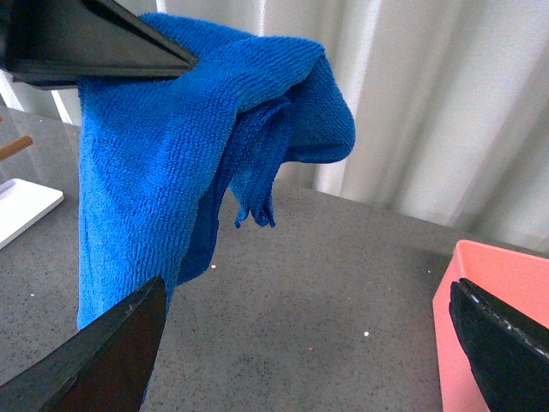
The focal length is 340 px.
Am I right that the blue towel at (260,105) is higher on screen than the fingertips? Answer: Yes.
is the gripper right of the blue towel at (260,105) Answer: Yes.
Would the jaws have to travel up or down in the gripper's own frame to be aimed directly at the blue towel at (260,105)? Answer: Up.
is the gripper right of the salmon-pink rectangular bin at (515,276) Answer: No.
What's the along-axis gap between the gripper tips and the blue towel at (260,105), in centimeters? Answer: 8.0 cm.
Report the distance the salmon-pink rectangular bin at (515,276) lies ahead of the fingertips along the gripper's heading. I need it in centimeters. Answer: 24.5 cm.
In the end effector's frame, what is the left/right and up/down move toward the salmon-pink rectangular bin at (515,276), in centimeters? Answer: Right: 28.9 cm / down: 21.0 cm.
